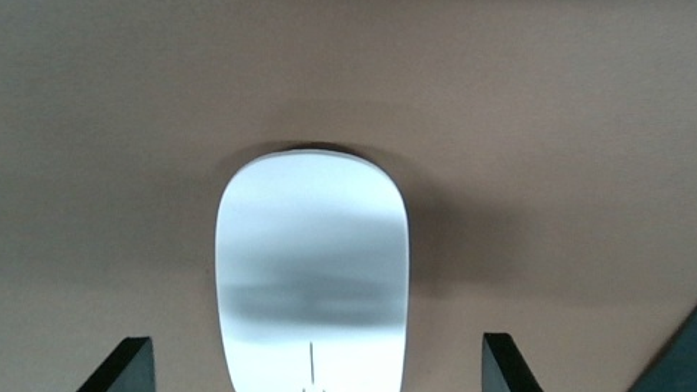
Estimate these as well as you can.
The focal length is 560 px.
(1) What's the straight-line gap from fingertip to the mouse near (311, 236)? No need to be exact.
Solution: About 3 centimetres.
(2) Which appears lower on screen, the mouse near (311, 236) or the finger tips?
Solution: The finger tips.
